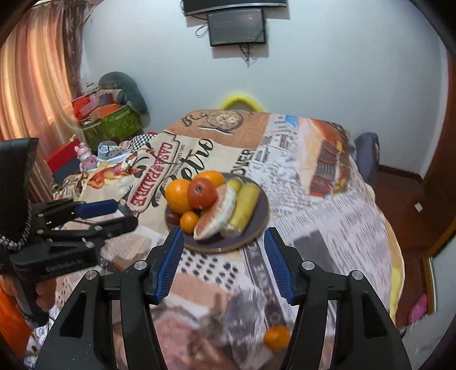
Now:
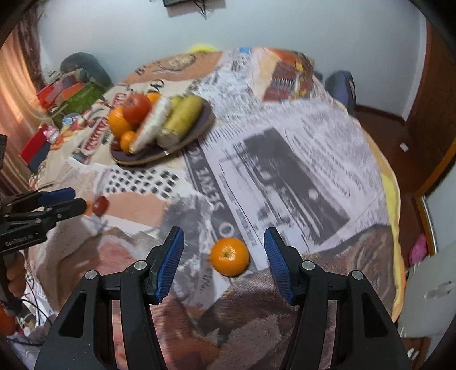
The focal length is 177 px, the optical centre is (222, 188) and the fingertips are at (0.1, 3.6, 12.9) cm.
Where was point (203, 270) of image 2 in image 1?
[256, 345]
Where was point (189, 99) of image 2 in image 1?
[249, 189]
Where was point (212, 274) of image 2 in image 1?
[262, 349]
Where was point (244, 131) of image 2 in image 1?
[294, 231]
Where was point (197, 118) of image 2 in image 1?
[254, 210]
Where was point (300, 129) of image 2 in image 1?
[338, 231]
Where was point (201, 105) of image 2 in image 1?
[258, 196]
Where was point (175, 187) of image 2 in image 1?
[235, 279]
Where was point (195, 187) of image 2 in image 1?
[253, 281]
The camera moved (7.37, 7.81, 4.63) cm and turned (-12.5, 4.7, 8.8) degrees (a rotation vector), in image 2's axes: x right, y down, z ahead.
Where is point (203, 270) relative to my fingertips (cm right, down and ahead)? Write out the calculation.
Same point in image 1: (256, 345)
Lens distortion: too large to triangulate
Depth ≈ 15.3 cm
Right of the camera ≈ -1.8 cm
Down from the camera ≈ 7.7 cm
From the fingertips = (right, down, depth) - fingertips = (-1.8, 7.7, 15.3) - (0.1, 3.6, 12.9) = (-1.9, 4.1, 2.4) cm
Is that point where the fingertips would close? no
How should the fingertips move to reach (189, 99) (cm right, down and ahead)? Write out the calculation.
Same point in image 1: (249, 189)
Lens distortion: too large to triangulate
Depth ≈ 26.7 cm
Right of the camera ≈ -5.6 cm
Down from the camera ≈ -15.0 cm
From the fingertips = (right, down, depth) - fingertips = (-5.6, -15.0, 26.7) - (0.1, 3.6, 12.9) = (-5.7, -18.6, 13.8) cm
Is that point where the fingertips would close? no
